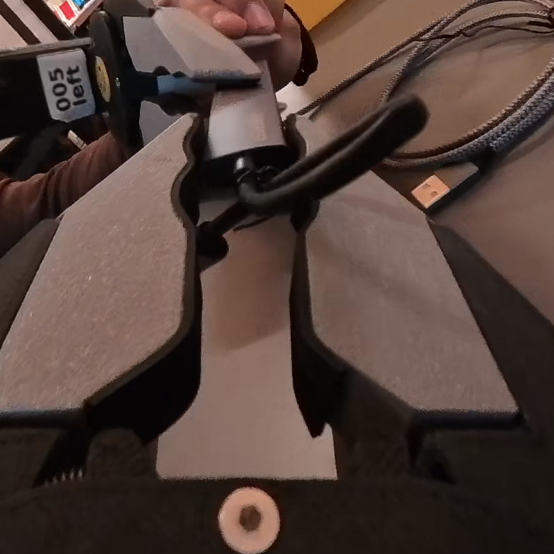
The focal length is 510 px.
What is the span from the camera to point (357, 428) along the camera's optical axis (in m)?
0.077

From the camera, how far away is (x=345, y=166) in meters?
0.085

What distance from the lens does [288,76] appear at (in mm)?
266

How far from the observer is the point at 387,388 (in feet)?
0.234

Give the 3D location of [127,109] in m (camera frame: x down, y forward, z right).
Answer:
(-0.087, 0.248, -0.078)

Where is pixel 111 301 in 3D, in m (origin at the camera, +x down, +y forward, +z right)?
(0.003, 0.079, -0.026)

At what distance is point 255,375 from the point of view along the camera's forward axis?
225 mm

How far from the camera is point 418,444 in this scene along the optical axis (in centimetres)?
7.0

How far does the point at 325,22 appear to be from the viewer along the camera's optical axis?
1.329 feet

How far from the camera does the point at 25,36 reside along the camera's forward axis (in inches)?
28.88

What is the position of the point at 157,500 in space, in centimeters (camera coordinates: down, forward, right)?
(2.1, 5.7, -1.2)

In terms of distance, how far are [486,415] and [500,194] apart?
0.144 meters

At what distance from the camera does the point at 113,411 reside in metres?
0.069
